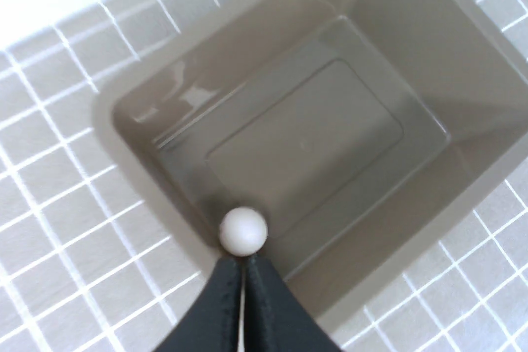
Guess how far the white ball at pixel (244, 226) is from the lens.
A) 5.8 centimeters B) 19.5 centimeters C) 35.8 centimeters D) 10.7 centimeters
C)
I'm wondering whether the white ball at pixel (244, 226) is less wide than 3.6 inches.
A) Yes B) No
A)
